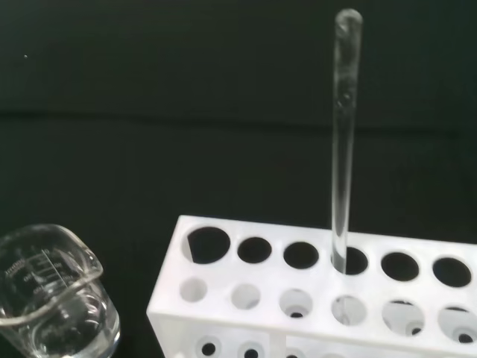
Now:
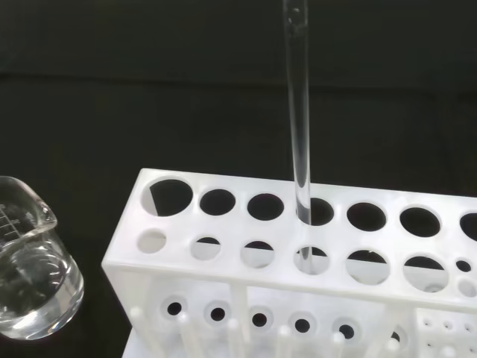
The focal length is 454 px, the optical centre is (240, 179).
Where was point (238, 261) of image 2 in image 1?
[277, 311]
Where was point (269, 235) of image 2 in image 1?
[306, 284]
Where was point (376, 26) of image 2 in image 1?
[394, 62]
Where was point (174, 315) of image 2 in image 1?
[209, 356]
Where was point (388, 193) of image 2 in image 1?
[420, 243]
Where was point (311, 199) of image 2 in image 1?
[347, 249]
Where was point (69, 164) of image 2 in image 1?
[101, 201]
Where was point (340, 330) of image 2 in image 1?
out of view
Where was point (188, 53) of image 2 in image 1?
[212, 89]
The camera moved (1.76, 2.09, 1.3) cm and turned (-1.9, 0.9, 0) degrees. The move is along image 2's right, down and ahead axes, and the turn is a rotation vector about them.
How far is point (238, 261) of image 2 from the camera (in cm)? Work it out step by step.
Same point in image 1: (277, 311)
Lens distortion: small
Without the rotation = (277, 311) rotated by (1.9, -0.9, 0) degrees = (270, 295)
Disparity in y = 295 - 261 = 34 px
Pixels from centre = 295 - 179 = 116 px
Depth = (focal length × move down - pixels from centre × move ahead) / disparity = (454 × 2.09 - 116 × 1.3) / 34 = (948.86 - 150.8) / 34 = 798.06 / 34 = 23.5 cm
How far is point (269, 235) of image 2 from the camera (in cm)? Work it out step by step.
Same point in image 1: (306, 284)
Lens distortion: small
Without the rotation = (306, 284) rotated by (1.9, -0.9, 0) degrees = (298, 268)
Disparity in y = 268 - 235 = 33 px
Pixels from centre = 268 - 179 = 89 px
Depth = (focal length × move down - pixels from centre × move ahead) / disparity = (454 × 2.09 - 89 × 1.3) / 33 = (948.86 - 115.7) / 33 = 833.16 / 33 = 25.2 cm
